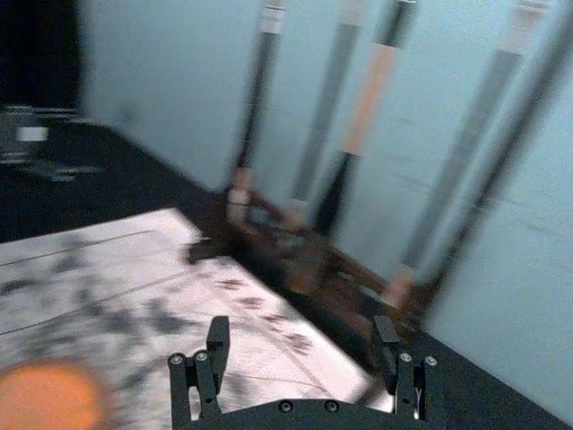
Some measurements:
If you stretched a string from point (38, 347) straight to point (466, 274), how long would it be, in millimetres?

411 millimetres

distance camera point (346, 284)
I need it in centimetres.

32.7 centimetres

